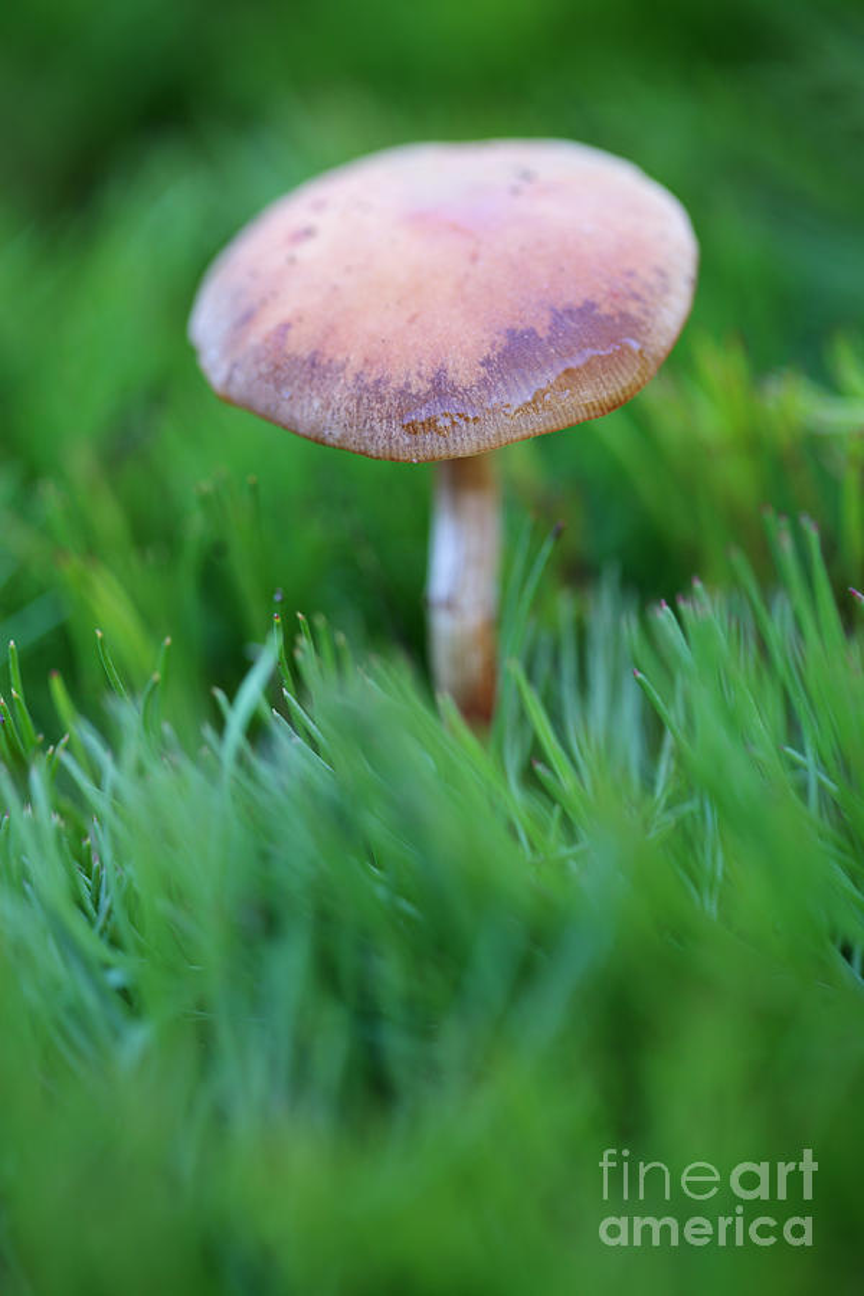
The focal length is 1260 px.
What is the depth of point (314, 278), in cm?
8.9
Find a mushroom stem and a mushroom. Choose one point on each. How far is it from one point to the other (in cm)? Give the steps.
Mushroom stem: at (464, 582), depth ≈ 10.6 cm
Mushroom: at (450, 330), depth ≈ 8.4 cm
Offset across the image ≈ 1.6 cm
Depth offset = 10.6 - 8.4 = 2.2 cm
Total distance = √(offset across the image² + depth offset²) = √(1.6² + 2.2²) = 2.7 cm
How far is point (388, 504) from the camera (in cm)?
12.0
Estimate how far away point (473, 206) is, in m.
0.091
